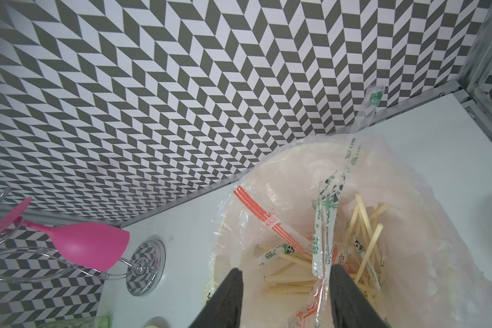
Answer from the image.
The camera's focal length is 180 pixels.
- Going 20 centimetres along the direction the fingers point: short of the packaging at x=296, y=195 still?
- No
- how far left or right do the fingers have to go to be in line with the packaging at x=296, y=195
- Right 0.027 metres
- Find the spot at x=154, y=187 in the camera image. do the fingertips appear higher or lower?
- Lower
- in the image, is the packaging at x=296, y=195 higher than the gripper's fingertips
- Yes
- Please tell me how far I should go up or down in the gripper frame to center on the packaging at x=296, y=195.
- Down 0.036 metres
